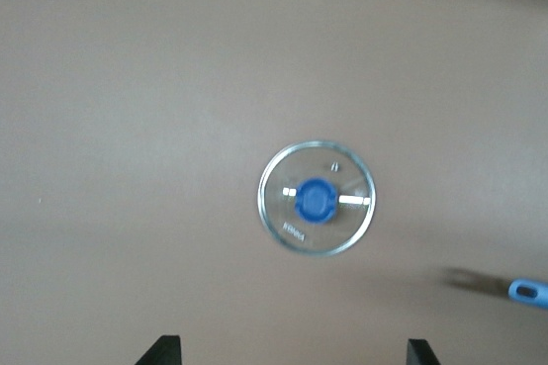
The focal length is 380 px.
Operator: I'm curious how wide the blue knob at 317,194 is. [meters]
Robot: 0.055
